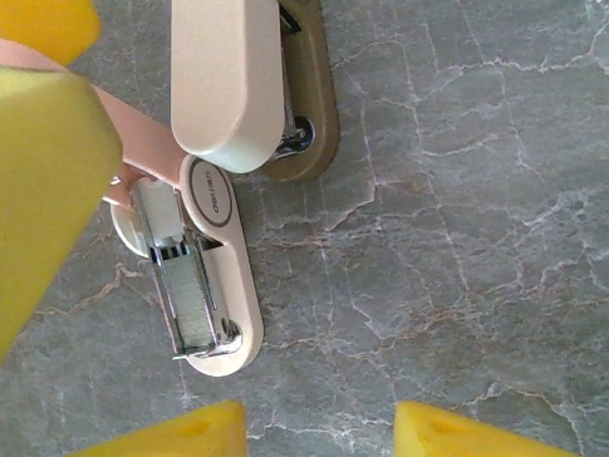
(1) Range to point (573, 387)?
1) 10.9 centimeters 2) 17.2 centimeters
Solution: 1
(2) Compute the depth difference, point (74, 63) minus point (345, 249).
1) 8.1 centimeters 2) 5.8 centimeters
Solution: 2
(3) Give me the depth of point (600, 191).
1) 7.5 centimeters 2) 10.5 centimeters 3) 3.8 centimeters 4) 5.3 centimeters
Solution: 2
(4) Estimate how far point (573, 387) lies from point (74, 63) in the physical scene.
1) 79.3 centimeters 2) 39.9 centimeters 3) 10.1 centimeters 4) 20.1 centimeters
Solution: 4
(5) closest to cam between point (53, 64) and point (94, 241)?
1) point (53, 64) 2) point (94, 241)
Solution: 1
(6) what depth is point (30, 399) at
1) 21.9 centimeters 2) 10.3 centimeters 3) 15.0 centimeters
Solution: 1
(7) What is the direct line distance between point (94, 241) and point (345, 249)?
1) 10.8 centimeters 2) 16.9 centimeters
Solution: 1
